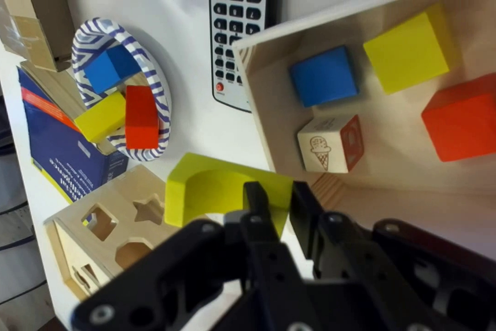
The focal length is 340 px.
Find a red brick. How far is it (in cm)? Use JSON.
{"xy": [143, 117], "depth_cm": 31.5}
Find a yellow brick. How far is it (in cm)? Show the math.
Location: (100, 117)
Edge pixels: (95, 104), (113, 131)
Apparent size = sqrt((113 - 95)^2 + (131 - 104)^2) = 32 px
True size: about 3.6 cm
Depth = focal length * true size / apparent size = 340 * 3.6 / 32 = 38.2 cm
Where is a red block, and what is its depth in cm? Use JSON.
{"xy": [466, 117], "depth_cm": 16.7}
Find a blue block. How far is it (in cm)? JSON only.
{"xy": [324, 77], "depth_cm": 21.1}
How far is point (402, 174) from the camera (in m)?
0.22
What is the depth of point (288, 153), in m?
0.23
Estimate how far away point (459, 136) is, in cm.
17.3
